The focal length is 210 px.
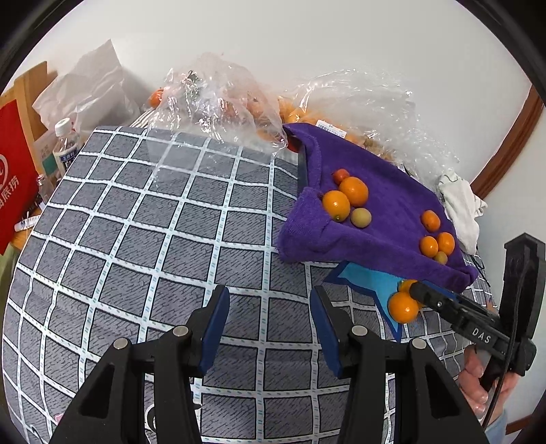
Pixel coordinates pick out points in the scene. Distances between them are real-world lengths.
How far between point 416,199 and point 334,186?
22.7 cm

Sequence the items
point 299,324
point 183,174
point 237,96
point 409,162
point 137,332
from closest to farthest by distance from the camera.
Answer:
1. point 137,332
2. point 299,324
3. point 183,174
4. point 237,96
5. point 409,162

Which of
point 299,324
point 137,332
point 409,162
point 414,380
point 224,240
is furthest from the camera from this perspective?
point 409,162

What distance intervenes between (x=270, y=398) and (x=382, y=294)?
0.512 feet

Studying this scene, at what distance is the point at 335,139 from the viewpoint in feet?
0.986

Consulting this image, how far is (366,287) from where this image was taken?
19.6 centimetres

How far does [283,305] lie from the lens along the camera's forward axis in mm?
157

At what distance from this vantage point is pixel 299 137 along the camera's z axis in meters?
0.253

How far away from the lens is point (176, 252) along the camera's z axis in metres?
0.156

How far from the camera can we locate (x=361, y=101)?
33.2 cm

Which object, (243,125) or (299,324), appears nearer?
(299,324)

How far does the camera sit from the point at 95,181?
0.160 metres

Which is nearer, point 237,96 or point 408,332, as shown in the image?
point 408,332

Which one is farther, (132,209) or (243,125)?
(243,125)

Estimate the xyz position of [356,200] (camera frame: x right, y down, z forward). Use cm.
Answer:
(10.5, -4.5, 23.8)

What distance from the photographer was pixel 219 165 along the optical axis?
8.79 inches

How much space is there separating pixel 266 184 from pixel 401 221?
0.222m

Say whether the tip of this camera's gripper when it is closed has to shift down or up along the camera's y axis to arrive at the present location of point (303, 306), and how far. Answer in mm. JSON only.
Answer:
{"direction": "down", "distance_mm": 22}

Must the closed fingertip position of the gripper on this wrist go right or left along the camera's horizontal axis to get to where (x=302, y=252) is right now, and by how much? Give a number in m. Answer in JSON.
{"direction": "right", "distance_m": 0.027}

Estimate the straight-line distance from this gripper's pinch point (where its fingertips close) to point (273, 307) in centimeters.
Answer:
3.0

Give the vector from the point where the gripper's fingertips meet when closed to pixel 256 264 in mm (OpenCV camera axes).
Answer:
(-10, -13, 40)

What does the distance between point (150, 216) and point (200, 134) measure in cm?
12.9

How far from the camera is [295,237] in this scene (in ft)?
0.546

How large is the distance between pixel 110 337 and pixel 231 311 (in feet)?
0.308

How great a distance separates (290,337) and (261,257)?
69 mm

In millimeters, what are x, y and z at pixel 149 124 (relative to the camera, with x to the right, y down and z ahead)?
(-146, -137, 197)

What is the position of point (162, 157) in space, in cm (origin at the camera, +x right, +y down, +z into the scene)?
(-12.0, -8.9, 20.1)
